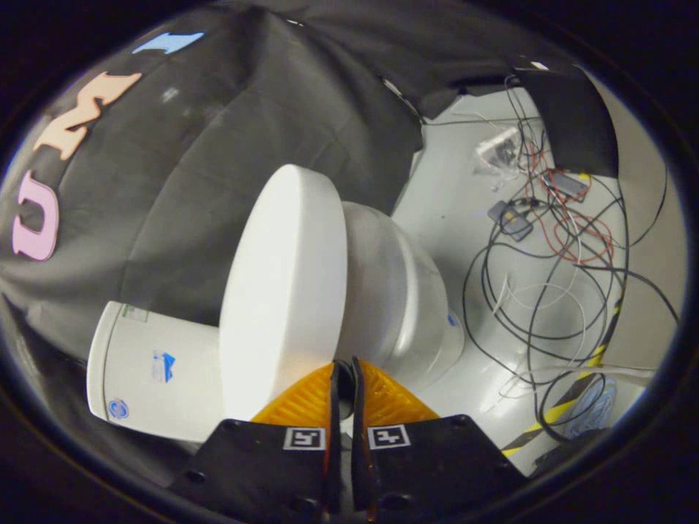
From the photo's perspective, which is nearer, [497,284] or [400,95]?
[497,284]

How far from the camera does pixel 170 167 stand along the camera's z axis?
17.38 inches

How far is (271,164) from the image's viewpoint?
0.593 meters

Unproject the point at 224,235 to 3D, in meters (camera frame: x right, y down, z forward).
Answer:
(-0.342, -0.087, 0.590)

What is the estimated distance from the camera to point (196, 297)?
59.2 cm

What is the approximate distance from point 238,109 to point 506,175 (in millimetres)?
760

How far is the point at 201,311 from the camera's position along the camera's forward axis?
1.999ft

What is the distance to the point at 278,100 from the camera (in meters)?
0.525

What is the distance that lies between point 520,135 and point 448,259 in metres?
0.482

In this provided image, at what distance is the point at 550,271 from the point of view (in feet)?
1.217

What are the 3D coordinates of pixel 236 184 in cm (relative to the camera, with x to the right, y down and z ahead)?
(-30.3, -24.4, 56.3)

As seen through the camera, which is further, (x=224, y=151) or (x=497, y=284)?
(x=224, y=151)

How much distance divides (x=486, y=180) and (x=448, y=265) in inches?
12.09

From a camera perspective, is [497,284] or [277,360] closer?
[277,360]

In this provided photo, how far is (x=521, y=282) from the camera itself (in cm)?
41.3

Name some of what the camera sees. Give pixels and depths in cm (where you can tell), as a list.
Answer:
- white tank (153, 372)
- glossy white ceramic bowl (408, 298): 18.2 cm

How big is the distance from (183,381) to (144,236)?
44.0 centimetres

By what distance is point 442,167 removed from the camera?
0.699 m
